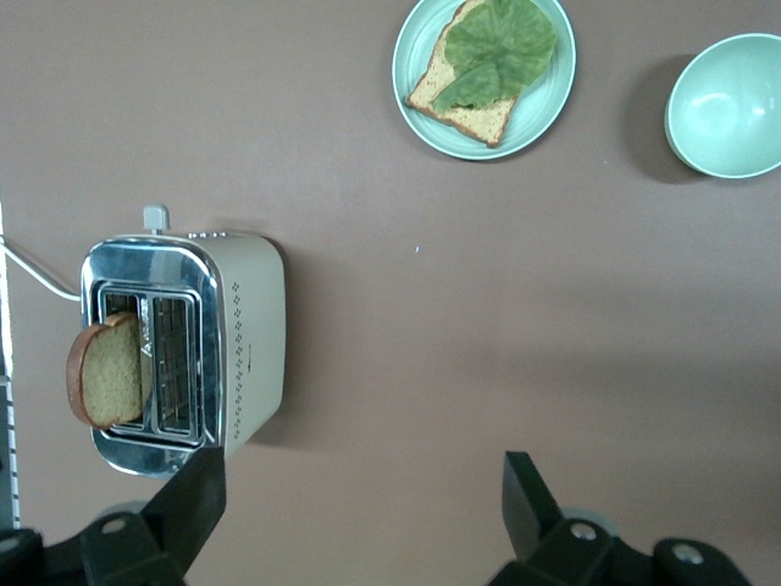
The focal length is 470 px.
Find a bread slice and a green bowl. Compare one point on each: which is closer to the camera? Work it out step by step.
Bread slice: at (104, 359), depth ≈ 44.0 cm
Green bowl: at (723, 116), depth ≈ 49.4 cm
Comparison: 44.0 < 49.4
Closer: bread slice
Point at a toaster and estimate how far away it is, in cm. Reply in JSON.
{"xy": [204, 292], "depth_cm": 44.0}
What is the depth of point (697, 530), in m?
0.578
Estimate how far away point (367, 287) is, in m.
0.597
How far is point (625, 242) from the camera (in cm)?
54.1
